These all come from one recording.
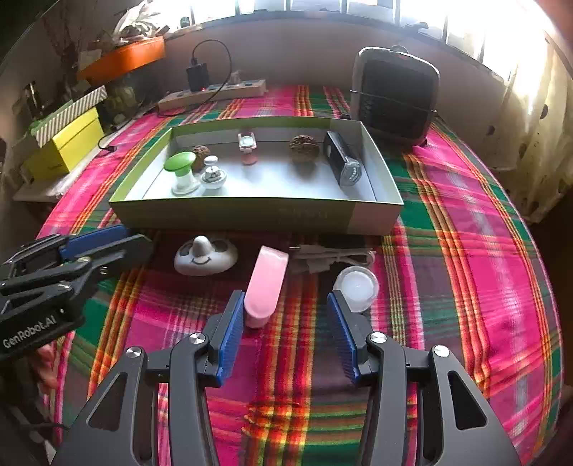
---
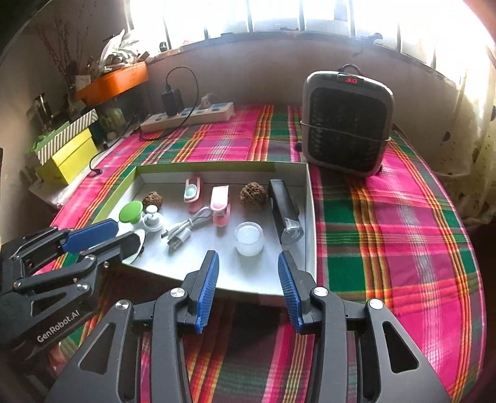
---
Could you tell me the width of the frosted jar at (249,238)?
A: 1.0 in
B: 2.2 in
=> A: 1.0 in
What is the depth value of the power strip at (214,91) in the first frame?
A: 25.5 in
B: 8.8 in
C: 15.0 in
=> C: 15.0 in
